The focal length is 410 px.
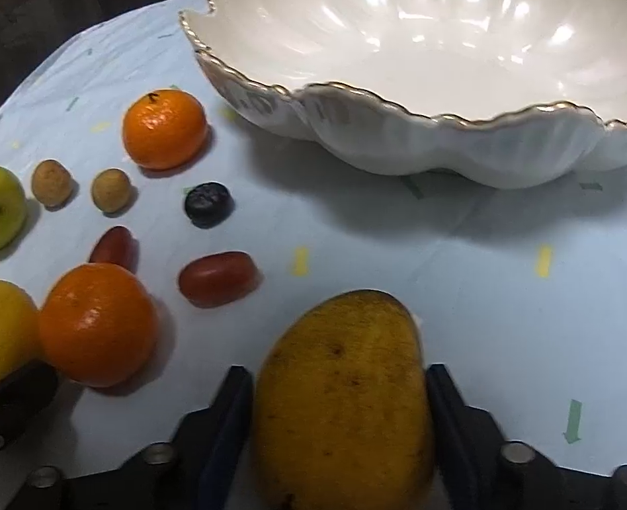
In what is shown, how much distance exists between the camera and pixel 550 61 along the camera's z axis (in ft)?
0.722

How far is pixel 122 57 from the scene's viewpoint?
312 mm

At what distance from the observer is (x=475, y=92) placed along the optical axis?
20.6cm

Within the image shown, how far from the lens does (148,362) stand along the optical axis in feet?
0.457

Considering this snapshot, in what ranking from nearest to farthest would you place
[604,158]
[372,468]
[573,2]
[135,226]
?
[372,468] → [604,158] → [135,226] → [573,2]

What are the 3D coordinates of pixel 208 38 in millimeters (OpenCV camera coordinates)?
(-55, -110, 182)

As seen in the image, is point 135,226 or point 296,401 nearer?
point 296,401

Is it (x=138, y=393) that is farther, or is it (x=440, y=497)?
(x=138, y=393)

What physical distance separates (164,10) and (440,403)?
465 mm

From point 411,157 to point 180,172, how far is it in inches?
4.96

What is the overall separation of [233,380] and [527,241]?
4.84 inches

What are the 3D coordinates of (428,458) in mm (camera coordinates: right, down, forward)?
(27, 49, 87)

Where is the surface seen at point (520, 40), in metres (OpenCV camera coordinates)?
(0.146, -0.156, 0.237)

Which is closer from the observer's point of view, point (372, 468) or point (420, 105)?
point (372, 468)

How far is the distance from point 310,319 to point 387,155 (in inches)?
2.31

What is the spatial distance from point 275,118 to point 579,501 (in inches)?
5.99

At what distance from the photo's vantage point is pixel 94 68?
0.310 m

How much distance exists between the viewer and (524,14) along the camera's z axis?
0.237 meters

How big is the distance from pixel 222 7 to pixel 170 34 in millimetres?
156

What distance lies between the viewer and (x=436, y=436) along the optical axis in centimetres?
9.2

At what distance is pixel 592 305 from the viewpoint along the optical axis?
12.8cm

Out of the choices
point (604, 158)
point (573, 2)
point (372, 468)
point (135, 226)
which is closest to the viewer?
point (372, 468)

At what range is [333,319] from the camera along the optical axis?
0.361ft
